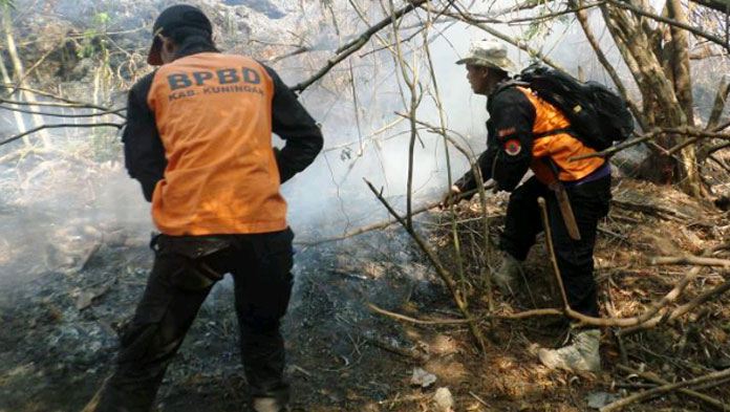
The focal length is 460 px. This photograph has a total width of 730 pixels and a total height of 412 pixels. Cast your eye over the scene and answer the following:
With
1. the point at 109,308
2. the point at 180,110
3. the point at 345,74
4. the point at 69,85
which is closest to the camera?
the point at 180,110

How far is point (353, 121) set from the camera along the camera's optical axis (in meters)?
7.95

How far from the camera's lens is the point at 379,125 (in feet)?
27.1

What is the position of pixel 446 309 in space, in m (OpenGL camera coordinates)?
(0.62, -0.80, -3.54)

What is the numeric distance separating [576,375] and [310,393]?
5.13ft

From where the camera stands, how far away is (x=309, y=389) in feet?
8.91

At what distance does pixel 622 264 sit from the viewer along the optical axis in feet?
12.6

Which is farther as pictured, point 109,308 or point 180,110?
point 109,308

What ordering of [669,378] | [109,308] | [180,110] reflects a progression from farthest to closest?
[109,308]
[669,378]
[180,110]

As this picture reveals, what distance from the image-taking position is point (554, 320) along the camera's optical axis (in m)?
3.32

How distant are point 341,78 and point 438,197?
12.3 feet

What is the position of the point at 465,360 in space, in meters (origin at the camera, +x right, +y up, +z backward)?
(0.65, -1.00, -2.97)

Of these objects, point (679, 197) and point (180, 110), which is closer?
point (180, 110)

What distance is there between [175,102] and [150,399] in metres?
1.34

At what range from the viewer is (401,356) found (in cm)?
303

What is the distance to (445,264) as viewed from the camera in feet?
13.4

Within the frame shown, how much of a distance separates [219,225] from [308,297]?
1.71 metres

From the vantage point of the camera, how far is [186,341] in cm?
303

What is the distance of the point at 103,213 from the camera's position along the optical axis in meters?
5.67

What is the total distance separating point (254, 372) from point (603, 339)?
85.8 inches

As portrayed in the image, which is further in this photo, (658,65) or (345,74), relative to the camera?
(345,74)

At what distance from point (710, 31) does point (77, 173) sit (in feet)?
28.9

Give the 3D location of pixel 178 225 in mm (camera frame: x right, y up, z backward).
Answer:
(-809, -87, -2002)
